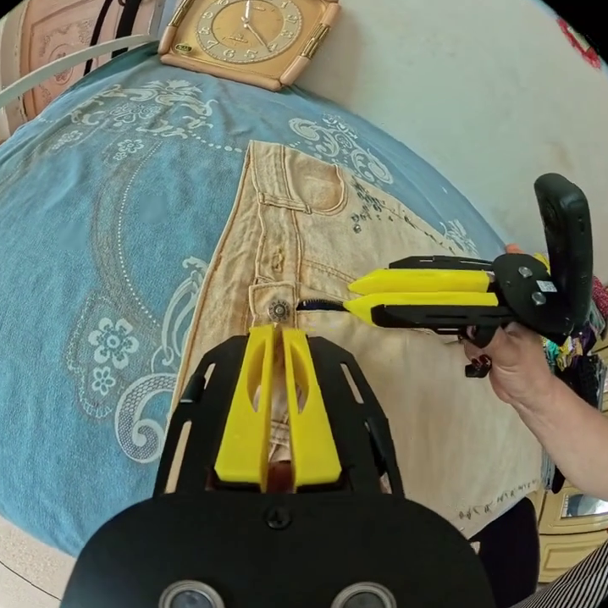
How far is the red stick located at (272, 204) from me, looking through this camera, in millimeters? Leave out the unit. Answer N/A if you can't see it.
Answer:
N/A
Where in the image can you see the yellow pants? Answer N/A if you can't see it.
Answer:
(438, 407)
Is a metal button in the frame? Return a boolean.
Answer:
true
